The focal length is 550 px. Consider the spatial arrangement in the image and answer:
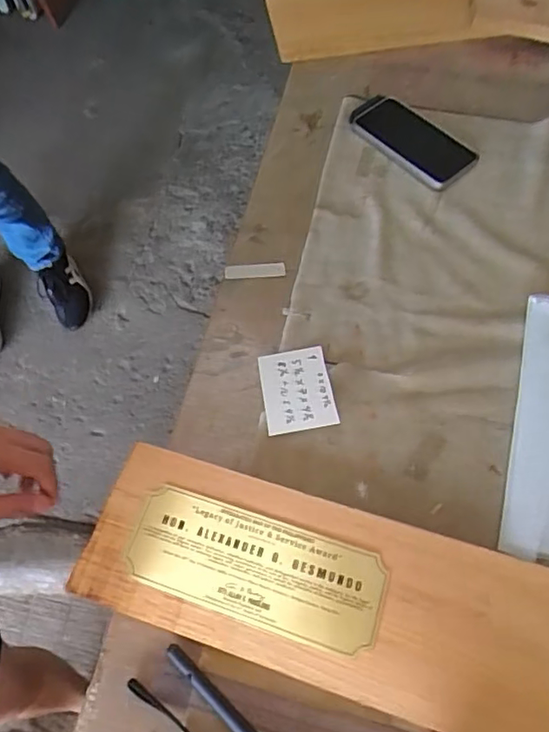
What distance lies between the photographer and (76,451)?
1340 millimetres

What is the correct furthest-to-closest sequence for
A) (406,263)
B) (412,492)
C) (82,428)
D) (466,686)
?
(82,428), (406,263), (412,492), (466,686)

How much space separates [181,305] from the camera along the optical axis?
1.50 meters

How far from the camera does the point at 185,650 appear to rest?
18.11 inches

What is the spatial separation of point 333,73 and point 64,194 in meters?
1.27

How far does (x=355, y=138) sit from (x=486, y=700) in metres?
0.64

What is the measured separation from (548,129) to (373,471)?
52.3 centimetres

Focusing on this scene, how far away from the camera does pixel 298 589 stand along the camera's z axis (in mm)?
470

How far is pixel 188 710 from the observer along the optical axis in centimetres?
44.5

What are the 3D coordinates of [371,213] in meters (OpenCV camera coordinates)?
(0.118, -0.187, 0.689)

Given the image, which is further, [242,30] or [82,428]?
[242,30]

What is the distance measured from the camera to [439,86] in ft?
2.68

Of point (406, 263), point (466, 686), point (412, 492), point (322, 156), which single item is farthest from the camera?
point (322, 156)

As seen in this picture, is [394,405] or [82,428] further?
[82,428]

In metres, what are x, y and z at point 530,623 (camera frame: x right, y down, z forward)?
(0.208, 0.210, 0.455)

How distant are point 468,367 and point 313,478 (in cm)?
20.3

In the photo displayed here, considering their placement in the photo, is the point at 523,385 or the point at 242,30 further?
the point at 242,30

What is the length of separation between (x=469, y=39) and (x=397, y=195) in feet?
1.13

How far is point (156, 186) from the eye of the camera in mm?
1790

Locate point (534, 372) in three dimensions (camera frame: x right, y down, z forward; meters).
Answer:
(0.263, 0.007, 0.571)

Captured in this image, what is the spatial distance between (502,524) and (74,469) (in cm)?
107.6

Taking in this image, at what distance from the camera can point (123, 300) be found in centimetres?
152.9

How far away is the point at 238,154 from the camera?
1775mm
